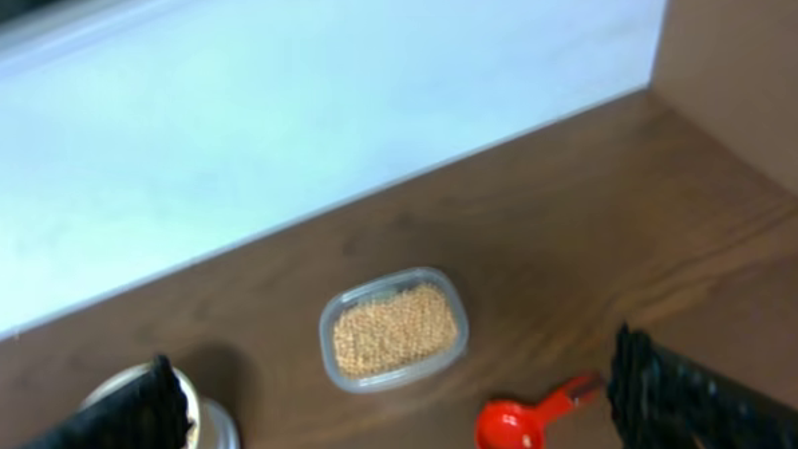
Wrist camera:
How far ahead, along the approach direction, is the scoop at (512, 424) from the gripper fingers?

25.4 centimetres

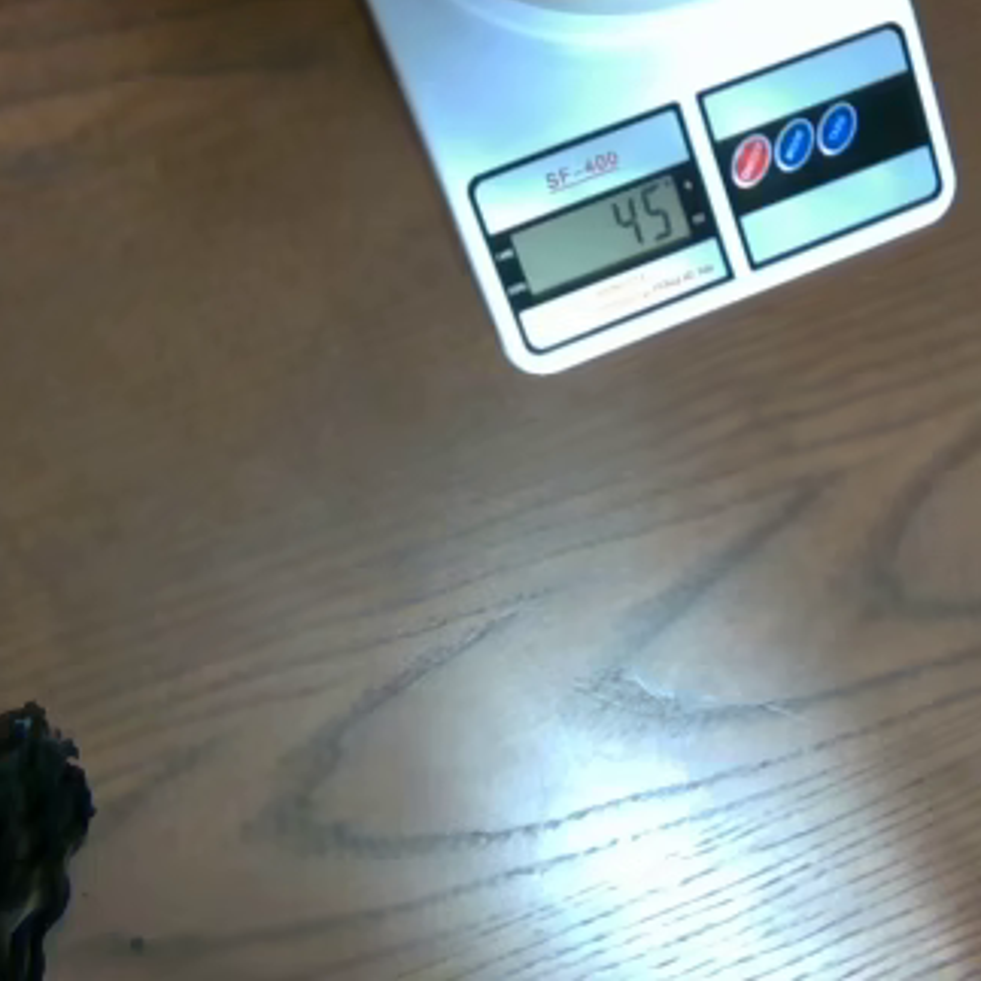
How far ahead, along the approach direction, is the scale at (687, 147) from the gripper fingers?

22.8 centimetres

